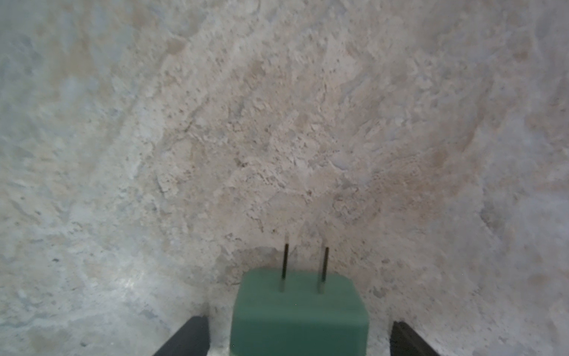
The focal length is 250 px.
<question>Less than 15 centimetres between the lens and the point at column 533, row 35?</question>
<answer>Yep</answer>
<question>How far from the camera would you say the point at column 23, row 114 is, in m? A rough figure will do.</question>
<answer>Approx. 0.09 metres</answer>
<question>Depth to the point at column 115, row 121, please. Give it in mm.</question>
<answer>Approx. 90 millimetres</answer>
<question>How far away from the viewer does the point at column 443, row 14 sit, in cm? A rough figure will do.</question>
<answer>Approx. 8 centimetres</answer>
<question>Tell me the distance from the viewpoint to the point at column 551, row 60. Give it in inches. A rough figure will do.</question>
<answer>Approx. 3 inches</answer>
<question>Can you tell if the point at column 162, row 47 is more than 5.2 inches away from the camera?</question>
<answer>Nope</answer>
